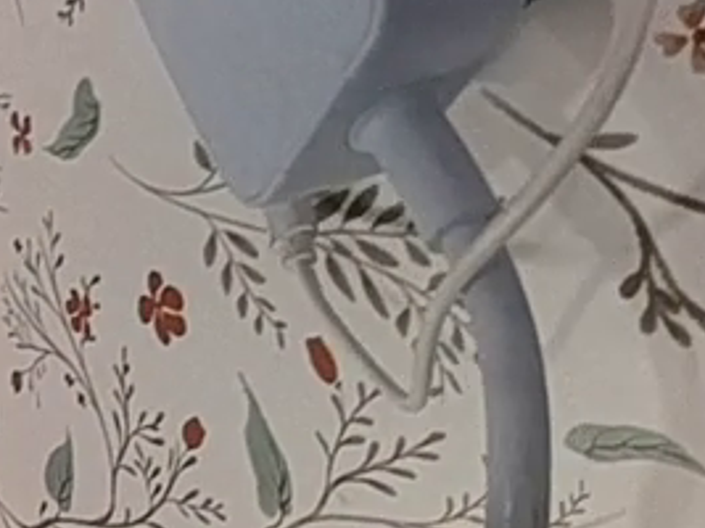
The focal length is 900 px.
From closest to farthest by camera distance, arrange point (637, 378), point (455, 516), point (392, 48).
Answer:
1. point (392, 48)
2. point (637, 378)
3. point (455, 516)

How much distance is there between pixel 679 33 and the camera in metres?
0.115

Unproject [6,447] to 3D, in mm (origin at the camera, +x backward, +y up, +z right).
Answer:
(-274, -61, -111)

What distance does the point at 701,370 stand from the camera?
12.4cm

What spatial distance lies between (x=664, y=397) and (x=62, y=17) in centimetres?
16.3

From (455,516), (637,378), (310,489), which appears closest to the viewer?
(637,378)

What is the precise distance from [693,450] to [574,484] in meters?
0.022

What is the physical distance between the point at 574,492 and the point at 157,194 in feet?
0.353

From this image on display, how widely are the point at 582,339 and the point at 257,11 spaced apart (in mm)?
70

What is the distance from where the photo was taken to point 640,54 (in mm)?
119

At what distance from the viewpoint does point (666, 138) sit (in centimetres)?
12.0

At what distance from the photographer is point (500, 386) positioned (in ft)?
0.301

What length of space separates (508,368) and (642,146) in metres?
0.048

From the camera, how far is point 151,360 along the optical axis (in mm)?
209

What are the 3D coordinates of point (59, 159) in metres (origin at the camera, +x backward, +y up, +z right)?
(-0.219, 0.024, -0.074)

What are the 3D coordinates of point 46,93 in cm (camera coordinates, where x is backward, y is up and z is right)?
(-21.8, 4.1, -7.8)

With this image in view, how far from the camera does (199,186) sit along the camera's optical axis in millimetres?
185

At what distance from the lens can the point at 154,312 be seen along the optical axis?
0.669ft

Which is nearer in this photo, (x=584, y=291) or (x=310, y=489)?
(x=584, y=291)

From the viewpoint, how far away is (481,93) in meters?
0.138

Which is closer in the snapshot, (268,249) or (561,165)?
(561,165)

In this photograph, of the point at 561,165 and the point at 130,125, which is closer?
the point at 561,165

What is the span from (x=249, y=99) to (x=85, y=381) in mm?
142
